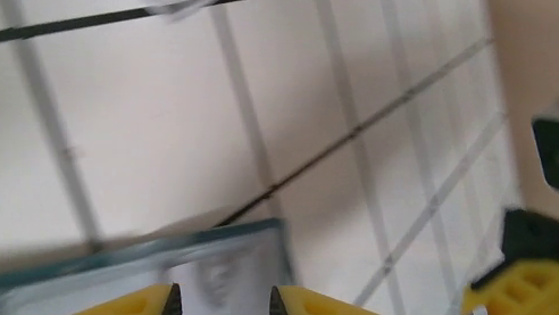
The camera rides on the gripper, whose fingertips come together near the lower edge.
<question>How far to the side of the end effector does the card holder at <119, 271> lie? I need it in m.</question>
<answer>0.039 m left</answer>
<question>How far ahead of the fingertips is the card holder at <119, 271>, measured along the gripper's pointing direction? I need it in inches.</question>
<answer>~2.3 in</answer>
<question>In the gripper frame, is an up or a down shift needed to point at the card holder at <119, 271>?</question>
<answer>down</answer>
